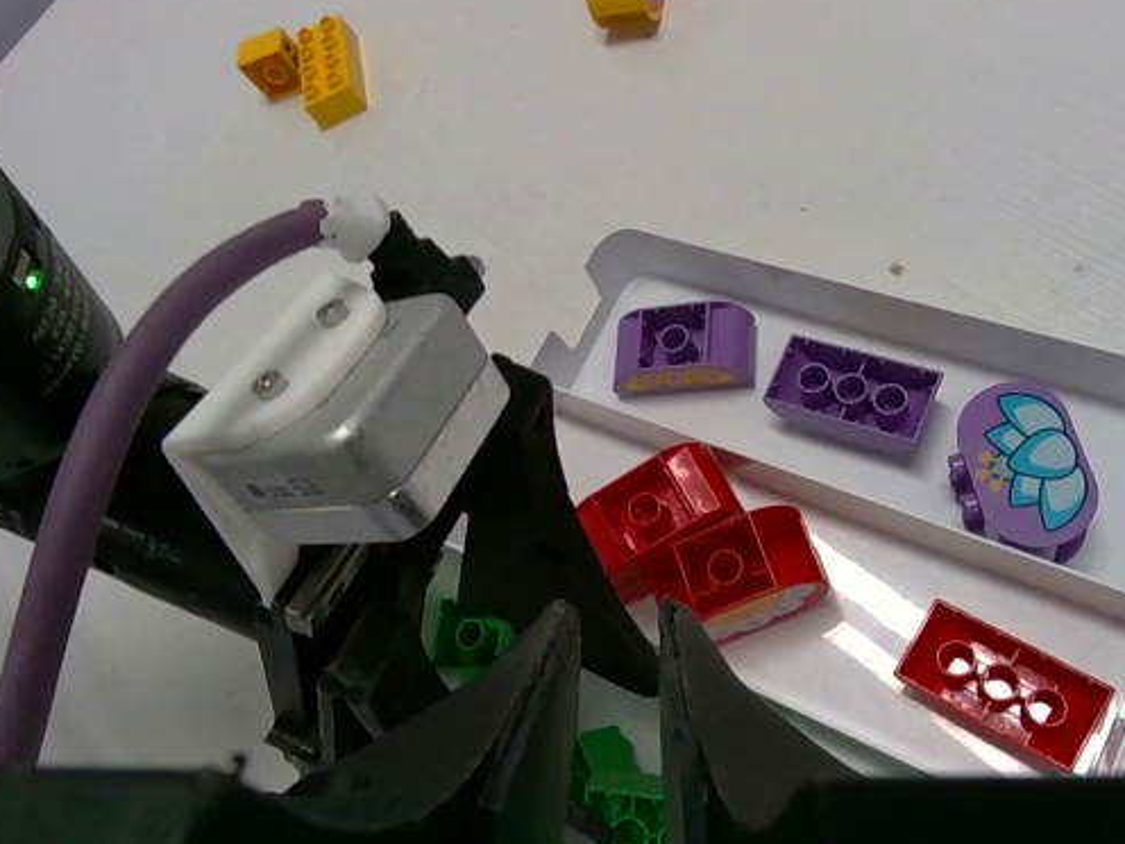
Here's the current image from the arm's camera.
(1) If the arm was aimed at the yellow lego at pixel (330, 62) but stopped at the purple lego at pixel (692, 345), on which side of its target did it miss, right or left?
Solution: right
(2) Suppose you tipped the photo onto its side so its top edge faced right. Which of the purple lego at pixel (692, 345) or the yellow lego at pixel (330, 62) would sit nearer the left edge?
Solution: the purple lego
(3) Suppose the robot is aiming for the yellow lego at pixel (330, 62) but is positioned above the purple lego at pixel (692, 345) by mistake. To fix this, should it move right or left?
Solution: left
